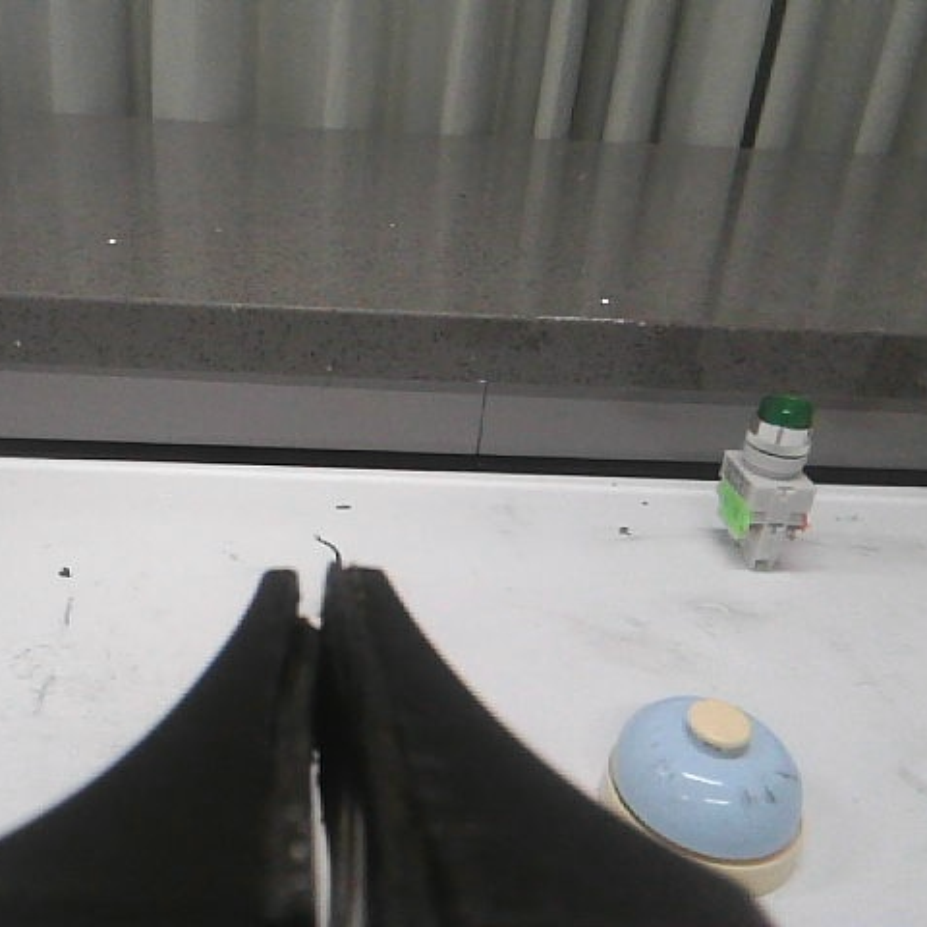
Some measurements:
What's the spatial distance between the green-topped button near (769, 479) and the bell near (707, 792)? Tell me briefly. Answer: Roughly 19.6 cm.
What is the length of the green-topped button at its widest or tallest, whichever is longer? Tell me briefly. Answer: Estimated 8.3 cm.
